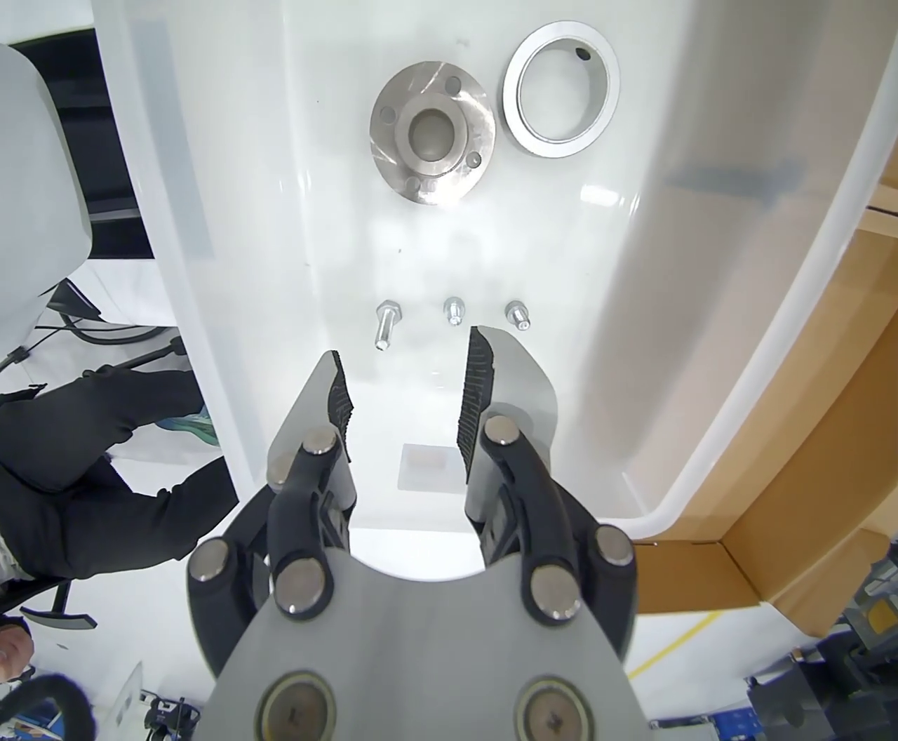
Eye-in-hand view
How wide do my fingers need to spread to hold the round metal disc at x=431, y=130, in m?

My estimate is 0.055 m.

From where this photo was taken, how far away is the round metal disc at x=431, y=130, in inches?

Around 5.4 in.

